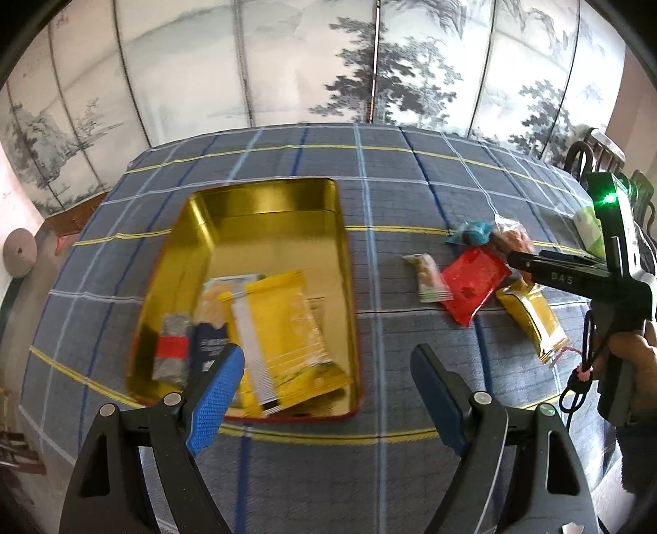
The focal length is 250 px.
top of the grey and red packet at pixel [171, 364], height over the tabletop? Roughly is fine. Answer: 0.04 m
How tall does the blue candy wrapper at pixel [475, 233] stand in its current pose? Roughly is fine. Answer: 0.04 m
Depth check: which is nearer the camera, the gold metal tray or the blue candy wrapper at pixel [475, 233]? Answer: the blue candy wrapper
